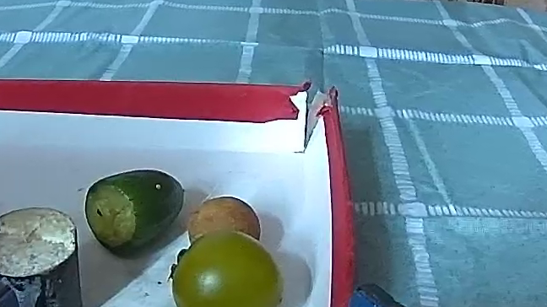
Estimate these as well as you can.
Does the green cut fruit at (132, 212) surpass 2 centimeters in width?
Yes.

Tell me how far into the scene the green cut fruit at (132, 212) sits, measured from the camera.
9.3 inches.

